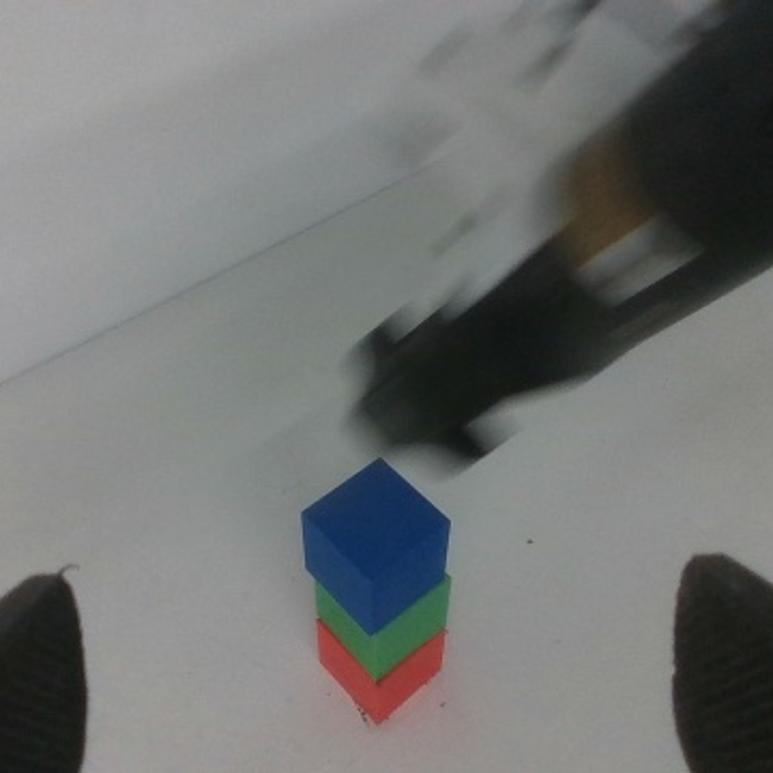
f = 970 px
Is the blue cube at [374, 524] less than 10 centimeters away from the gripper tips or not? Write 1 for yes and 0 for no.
0

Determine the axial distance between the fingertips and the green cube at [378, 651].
30.1 centimeters

